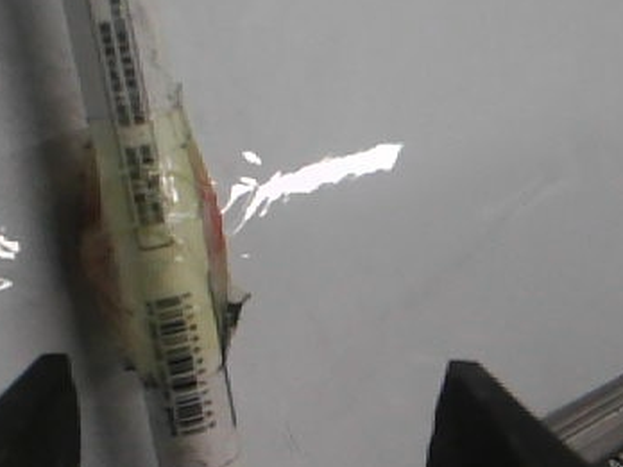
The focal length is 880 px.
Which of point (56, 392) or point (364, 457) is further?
point (364, 457)

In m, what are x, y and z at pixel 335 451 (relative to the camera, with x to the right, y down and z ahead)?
(0.005, 0.047, 0.194)

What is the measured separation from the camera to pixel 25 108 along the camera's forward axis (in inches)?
5.46

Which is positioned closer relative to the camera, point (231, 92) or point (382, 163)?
point (231, 92)

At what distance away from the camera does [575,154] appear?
248mm

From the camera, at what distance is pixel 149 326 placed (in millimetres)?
135

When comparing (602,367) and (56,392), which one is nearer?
(56,392)

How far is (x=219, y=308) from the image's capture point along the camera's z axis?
142 mm

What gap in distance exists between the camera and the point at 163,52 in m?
0.134

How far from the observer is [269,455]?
0.180 m

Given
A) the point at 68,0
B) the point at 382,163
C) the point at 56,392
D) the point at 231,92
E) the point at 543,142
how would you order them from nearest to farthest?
the point at 56,392 → the point at 68,0 → the point at 231,92 → the point at 382,163 → the point at 543,142

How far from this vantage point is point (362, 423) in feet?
0.654

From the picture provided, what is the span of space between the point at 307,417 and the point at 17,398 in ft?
0.321

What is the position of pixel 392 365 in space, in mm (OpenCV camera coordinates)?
(18, 30, 204)

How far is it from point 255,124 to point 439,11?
0.199 feet

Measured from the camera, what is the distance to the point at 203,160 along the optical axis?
146 mm

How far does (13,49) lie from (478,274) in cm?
13.0

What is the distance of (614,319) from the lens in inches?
10.66

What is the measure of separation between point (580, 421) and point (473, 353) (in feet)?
0.198

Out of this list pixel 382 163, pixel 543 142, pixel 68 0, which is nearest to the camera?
pixel 68 0

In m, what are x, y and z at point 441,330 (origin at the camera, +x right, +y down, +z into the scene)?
(0.031, 0.023, 0.215)

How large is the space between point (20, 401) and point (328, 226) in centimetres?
9.9

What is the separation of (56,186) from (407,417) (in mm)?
105
